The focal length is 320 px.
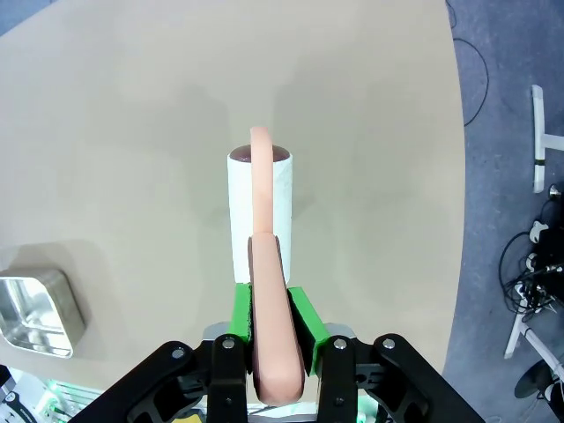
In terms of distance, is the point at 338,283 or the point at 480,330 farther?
the point at 480,330

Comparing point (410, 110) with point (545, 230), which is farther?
point (545, 230)

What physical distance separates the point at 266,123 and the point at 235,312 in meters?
0.234

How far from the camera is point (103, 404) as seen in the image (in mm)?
72

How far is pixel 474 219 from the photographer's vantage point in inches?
41.07

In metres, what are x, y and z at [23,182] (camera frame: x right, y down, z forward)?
(-0.362, -0.048, 0.342)

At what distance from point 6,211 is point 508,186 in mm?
1432

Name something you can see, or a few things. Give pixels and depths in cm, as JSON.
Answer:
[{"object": "roller", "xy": [260, 207], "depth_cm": 17.8}]

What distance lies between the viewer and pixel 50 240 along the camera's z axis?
14.27 inches

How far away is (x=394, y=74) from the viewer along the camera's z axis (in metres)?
0.295

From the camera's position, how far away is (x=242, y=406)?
0.249 feet

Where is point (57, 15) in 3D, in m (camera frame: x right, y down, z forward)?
(-0.291, -0.261, 0.280)

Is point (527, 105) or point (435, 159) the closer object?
point (435, 159)

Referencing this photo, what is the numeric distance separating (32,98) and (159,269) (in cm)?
29.1

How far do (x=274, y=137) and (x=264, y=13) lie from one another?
0.134 metres

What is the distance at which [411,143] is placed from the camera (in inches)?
12.34

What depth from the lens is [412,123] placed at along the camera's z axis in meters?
0.308

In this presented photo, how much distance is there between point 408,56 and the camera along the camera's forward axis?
28.9 centimetres
